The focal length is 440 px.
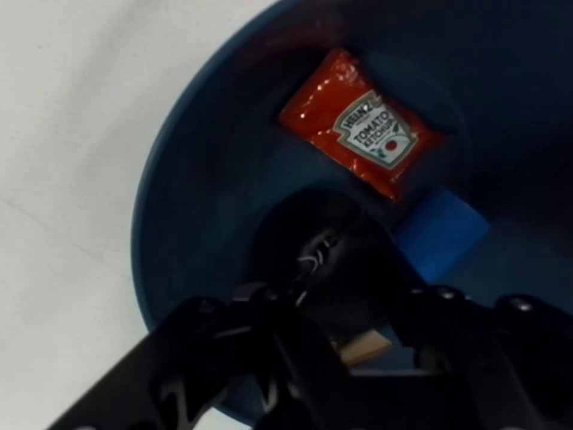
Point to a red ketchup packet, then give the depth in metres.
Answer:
(354, 129), 0.179 metres

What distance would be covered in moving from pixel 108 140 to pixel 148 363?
0.112 metres

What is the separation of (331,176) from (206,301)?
0.321 ft

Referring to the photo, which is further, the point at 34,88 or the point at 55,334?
the point at 55,334

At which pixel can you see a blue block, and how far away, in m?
[438,233], 0.195 m

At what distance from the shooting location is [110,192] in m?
0.186

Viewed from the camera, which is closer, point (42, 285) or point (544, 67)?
point (544, 67)

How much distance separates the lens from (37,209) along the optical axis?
0.182 meters

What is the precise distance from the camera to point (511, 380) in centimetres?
8.8

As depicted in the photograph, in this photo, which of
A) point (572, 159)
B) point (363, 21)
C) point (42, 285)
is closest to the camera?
point (363, 21)

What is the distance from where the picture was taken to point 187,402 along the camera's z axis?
0.342 feet

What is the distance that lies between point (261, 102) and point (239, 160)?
2.5 centimetres

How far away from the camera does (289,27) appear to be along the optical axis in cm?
12.4

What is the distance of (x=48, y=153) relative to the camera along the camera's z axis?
0.568ft

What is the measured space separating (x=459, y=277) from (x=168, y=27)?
6.54 inches

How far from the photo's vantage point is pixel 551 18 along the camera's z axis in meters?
0.133

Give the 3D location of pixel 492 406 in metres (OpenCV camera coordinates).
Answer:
(0.035, 0.033, 0.078)

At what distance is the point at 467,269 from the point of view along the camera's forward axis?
0.208 metres

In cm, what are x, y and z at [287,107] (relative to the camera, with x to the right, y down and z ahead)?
(0.0, -4.2, 17.1)
